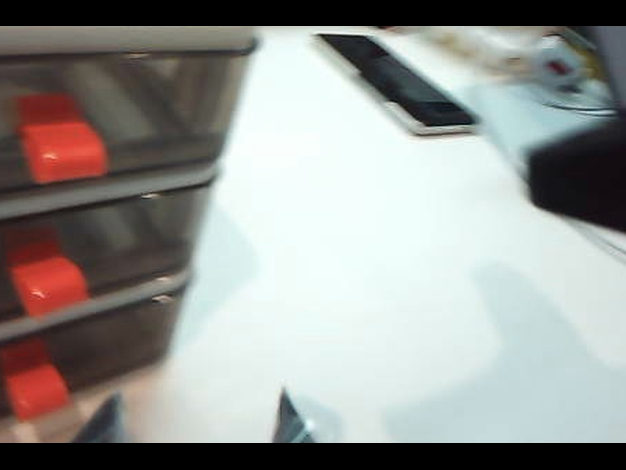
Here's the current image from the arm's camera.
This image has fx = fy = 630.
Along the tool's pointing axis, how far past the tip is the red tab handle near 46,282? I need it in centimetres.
I'd say 8.0 centimetres.

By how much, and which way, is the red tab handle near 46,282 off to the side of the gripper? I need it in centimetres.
That's 5.5 centimetres left.

